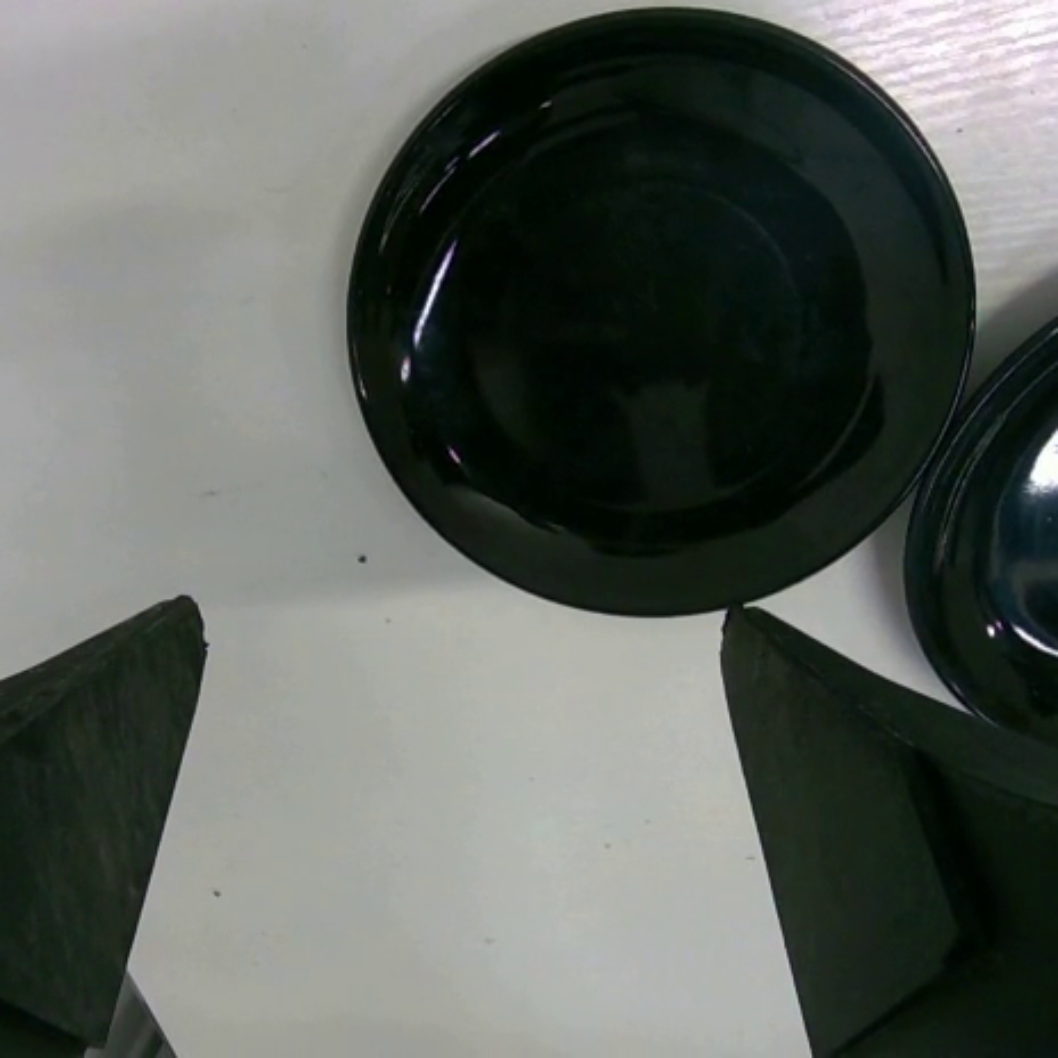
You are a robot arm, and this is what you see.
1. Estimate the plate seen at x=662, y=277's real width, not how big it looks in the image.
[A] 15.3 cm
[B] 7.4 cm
A
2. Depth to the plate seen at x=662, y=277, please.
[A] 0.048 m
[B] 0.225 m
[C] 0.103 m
B
